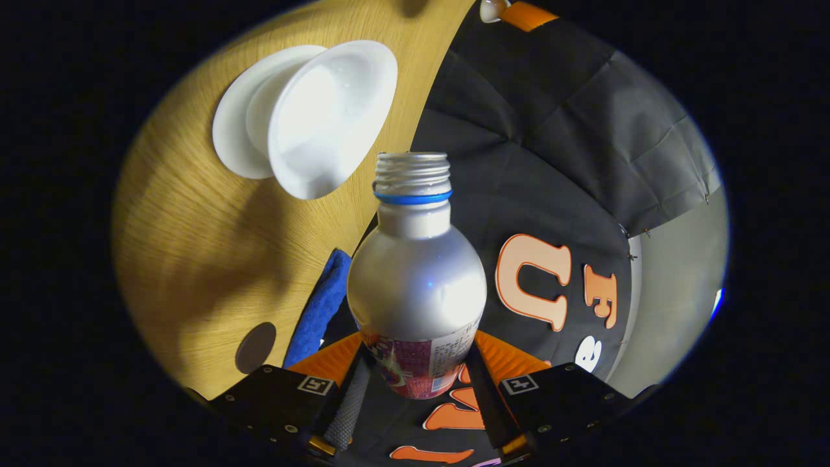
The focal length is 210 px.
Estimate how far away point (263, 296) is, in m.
0.16
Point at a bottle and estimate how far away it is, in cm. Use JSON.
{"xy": [418, 279], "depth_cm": 7.4}
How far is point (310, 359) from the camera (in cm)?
8.9
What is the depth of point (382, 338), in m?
0.08
